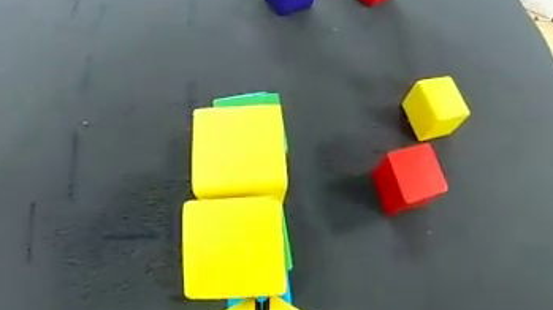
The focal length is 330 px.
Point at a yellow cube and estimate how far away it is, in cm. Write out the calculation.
Location: (233, 238)
Opposite edges: (183, 252), (283, 245)
Size in pixels = √((283 − 183)² + (252 − 245)²) = 100 px
Real size ≈ 3.3 cm
Distance = focal length × real size / size in pixels = 330 × 3.3 / 100 = 10.9 cm
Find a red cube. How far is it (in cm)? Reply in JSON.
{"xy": [409, 177], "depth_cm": 17.2}
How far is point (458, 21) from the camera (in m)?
0.256
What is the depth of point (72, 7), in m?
0.257
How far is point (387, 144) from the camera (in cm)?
21.2
